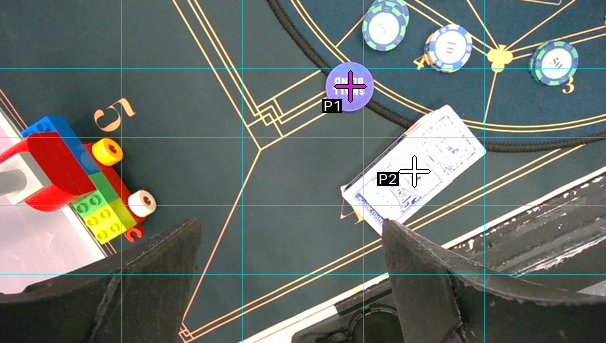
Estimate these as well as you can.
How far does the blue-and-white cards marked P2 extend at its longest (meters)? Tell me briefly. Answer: It comes to about 0.137 m.
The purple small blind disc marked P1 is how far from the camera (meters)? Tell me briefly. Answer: That's 0.301 m.
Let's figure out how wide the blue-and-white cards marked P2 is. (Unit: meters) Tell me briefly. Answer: Close to 0.068 m.
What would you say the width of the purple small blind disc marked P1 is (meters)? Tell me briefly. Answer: The purple small blind disc marked P1: about 0.048 m.
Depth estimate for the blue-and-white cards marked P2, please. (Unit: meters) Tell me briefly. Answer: Looks like 0.303 m.
